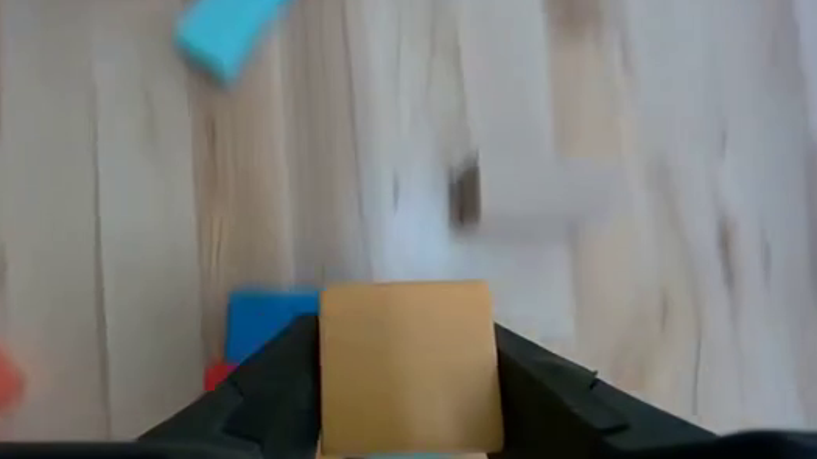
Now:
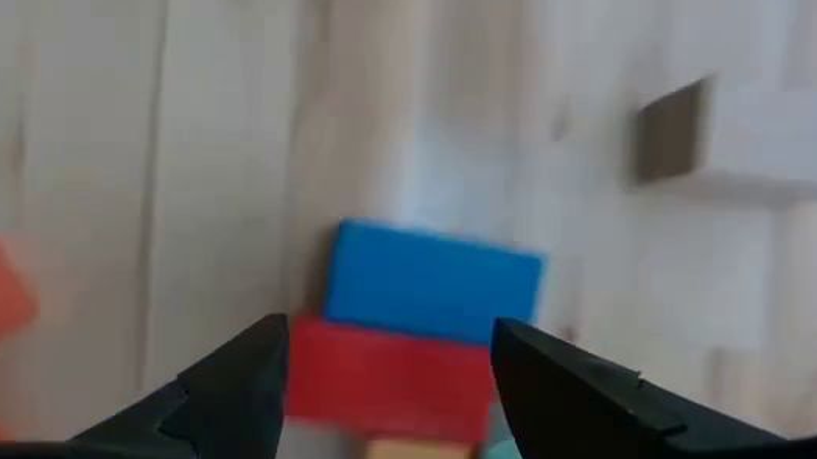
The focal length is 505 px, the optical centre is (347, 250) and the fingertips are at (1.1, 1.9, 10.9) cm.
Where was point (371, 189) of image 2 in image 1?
[260, 262]
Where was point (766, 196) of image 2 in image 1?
[552, 229]
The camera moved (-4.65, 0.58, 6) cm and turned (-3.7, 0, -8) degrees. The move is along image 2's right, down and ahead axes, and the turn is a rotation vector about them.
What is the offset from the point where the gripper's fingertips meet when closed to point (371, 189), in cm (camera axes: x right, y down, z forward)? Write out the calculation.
Match in image 1: (260, 262)
Lens distortion: small
Corrected for the turn = (260, 262) rotated by (3.7, 0, 8) degrees = (261, 217)
Disparity in x = 261 - 371 = -110 px
Pixels from centre = 261 - 347 = -86 px
Depth = (focal length * move right - pixels from centre * move ahead) / disparity = (505 * (-4.65) - (-86) * 6) / (-110) = (-2348.25 - (-516)) / (-110) = -1832.25 / (-110) = 16.7 cm
Right of the camera = (x - centre x) * depth / focal length = (371 - 347) * 16.7 / 505 = 0.8 cm
Down from the camera = (y - centre y) * depth / focal length = (189 - 250) * 16.7 / 505 = -2.0 cm
From the fingertips = (right, down, depth) - fingertips = (0.8, -2.0, 16.7) - (1.1, 1.9, 10.9) = (-0.3, -3.9, 5.8) cm
Is that point where the fingertips would close? no
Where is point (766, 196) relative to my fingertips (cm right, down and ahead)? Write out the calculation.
Match in image 1: (552, 229)
Lens distortion: small
Corrected for the turn = (552, 229) rotated by (3.7, 0, 8) degrees = (556, 225)
Disparity in x = 556 - 766 = -210 px
Pixels from centre = 556 - 347 = 209 px
Depth = (focal length * move right - pixels from centre * move ahead) / disparity = (505 * (-4.65) - 209 * 6) / (-210) = (-2348.25 - 1254) / (-210) = -3602.25 / (-210) = 17.2 cm
Right of the camera ≈ 14.5 cm
Down from the camera ≈ -1.8 cm
From the fingertips = (right, down, depth) - fingertips = (14.5, -1.8, 17.2) - (1.1, 1.9, 10.9) = (13.4, -3.7, 6.3) cm
Is that point where the fingertips would close? no
